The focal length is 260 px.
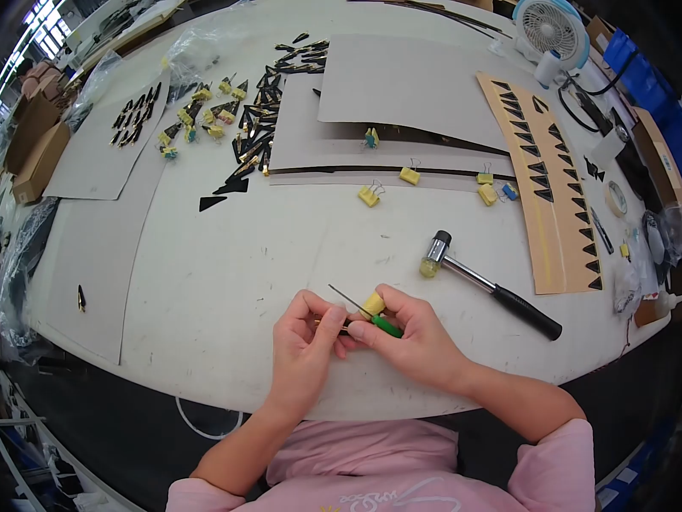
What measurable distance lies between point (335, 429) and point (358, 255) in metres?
0.27

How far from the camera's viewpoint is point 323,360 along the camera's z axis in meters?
0.22

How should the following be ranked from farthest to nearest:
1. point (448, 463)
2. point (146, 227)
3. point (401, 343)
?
point (146, 227) > point (448, 463) > point (401, 343)

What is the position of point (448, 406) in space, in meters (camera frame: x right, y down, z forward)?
(0.132, 0.182, 0.262)

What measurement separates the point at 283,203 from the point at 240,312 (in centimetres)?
15.7

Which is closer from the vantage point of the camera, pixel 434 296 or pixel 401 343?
pixel 401 343

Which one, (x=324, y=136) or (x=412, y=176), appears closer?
(x=412, y=176)

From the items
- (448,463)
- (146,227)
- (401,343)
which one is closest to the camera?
(401,343)

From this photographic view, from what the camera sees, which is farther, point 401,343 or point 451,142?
point 451,142

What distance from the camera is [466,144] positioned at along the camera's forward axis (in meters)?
0.35

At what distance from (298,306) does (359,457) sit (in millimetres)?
245

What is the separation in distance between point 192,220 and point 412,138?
358 millimetres

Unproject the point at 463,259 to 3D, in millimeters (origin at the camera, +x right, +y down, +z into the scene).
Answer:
(161, 4, 318)

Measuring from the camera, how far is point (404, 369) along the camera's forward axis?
214 millimetres

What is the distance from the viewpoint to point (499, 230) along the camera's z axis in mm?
330

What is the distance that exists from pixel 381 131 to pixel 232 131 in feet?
0.84

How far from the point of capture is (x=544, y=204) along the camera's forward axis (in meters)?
0.33

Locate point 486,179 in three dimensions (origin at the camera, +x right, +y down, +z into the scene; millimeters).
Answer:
(224, -117, 347)

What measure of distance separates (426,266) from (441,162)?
0.16 metres

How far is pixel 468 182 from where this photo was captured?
354 millimetres

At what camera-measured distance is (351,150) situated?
0.35 meters

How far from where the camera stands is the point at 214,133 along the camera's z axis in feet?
1.24

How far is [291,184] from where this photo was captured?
36.2 cm
